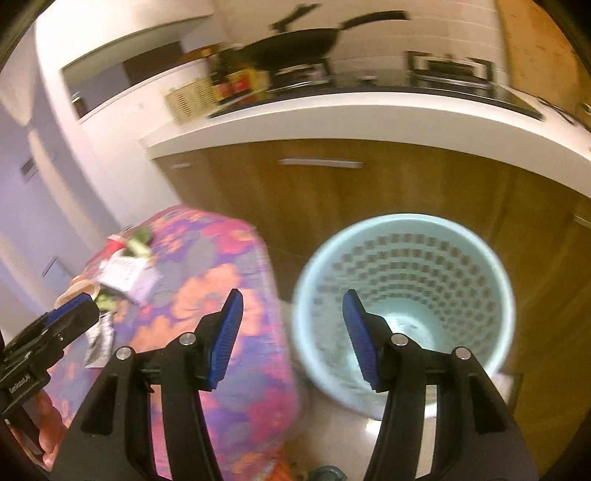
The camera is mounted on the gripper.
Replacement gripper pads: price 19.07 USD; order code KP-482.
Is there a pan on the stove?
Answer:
Yes, there is.
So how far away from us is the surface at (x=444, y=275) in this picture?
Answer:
30.8 centimeters
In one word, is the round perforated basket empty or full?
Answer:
Empty
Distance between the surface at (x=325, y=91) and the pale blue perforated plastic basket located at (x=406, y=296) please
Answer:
40.6 centimeters
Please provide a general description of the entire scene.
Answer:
The photo shows a kitchen with a curved pale counter above brown wood-look cabinets, with a dark pan resting on a stove. A round, pale blue perforated basket stands in front of the cabinets, and a colourful floral cloth with several assorted items on it lies to the left. Black gripper fingers with blue pads are visible in the foreground.
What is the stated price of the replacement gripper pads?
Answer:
19.07 USD
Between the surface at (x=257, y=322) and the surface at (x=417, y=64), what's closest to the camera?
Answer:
The surface at (x=257, y=322)
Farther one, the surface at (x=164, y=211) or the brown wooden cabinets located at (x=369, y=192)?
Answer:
The surface at (x=164, y=211)
